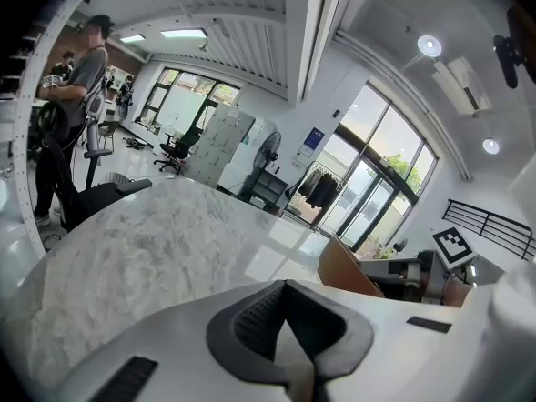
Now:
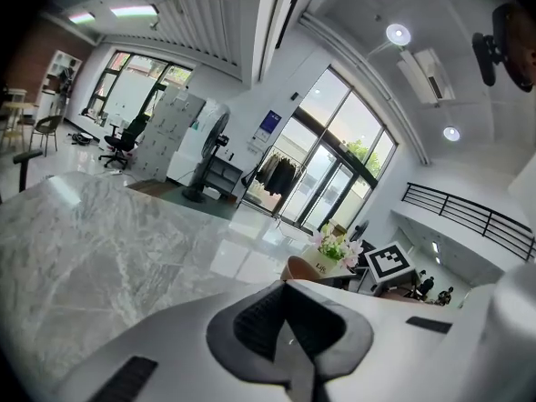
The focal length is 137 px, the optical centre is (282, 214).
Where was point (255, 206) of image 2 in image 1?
[295, 218]
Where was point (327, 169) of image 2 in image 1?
[367, 184]
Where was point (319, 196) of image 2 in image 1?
[359, 211]
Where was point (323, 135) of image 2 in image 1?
[364, 150]
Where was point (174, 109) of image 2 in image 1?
[226, 125]
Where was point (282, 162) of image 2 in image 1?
[324, 176]
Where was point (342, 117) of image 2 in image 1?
[382, 132]
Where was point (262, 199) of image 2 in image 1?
[302, 211]
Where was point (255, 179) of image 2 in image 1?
[297, 192]
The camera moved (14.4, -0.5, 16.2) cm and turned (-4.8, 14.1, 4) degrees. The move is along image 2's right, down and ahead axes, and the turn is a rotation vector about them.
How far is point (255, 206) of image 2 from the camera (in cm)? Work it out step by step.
Same point in image 1: (295, 218)
Lens distortion: small
Without the rotation = (295, 218) rotated by (4.8, -14.1, -4) degrees = (261, 207)
Shift in x = 261 - 255 = 6 px, too small to triangulate
Depth by eye ≈ 344.9 cm
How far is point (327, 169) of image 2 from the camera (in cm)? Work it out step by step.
Same point in image 1: (367, 184)
Lens distortion: too large to triangulate
Depth by eye ≈ 363.2 cm
